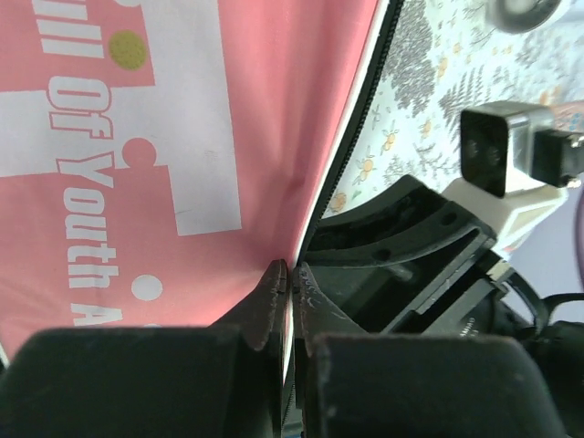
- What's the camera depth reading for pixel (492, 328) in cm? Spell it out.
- eighteen centimetres
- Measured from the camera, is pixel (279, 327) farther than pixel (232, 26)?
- no
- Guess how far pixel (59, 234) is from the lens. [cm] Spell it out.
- thirteen centimetres
